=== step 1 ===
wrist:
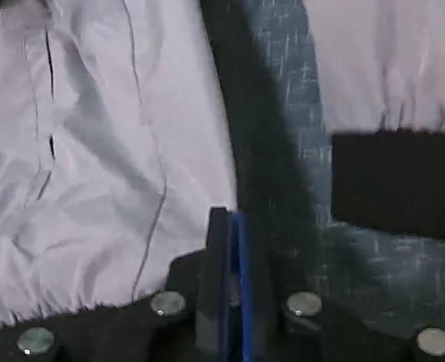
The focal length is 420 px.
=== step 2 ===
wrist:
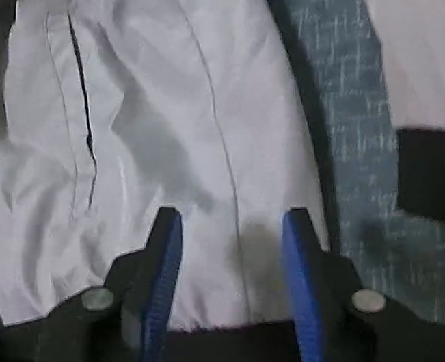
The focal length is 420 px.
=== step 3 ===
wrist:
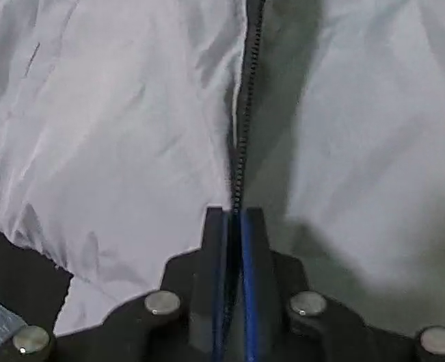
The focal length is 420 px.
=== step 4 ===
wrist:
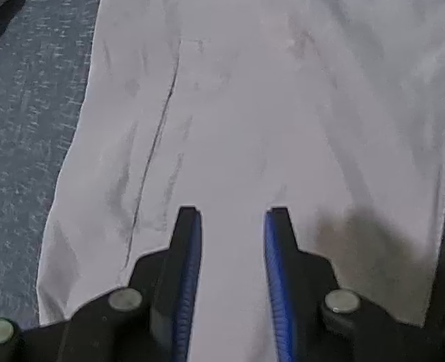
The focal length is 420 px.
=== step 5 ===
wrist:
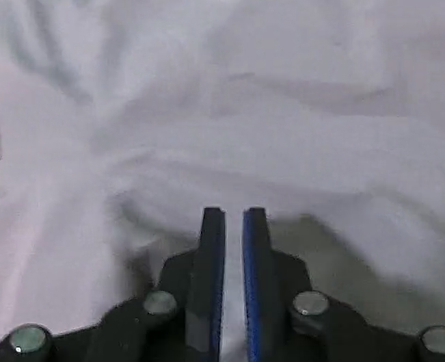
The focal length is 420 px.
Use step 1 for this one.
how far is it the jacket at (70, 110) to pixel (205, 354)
0.172 m
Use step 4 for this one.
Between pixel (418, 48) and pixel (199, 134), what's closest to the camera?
pixel (418, 48)
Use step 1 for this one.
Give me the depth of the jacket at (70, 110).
0.211 m
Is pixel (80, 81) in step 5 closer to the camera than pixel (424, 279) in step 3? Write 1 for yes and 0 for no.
0
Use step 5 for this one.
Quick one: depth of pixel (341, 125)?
0.156 m
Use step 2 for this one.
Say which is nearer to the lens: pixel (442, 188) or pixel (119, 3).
pixel (442, 188)
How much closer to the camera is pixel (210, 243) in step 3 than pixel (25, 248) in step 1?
0.079 m
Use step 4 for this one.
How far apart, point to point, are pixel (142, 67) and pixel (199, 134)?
0.055 m
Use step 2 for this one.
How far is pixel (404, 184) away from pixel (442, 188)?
0.016 m
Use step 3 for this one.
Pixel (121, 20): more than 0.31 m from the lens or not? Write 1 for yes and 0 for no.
0
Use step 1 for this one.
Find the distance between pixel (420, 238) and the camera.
0.149 m
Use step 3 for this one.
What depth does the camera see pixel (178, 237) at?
0.164 m
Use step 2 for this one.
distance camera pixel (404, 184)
0.153 m
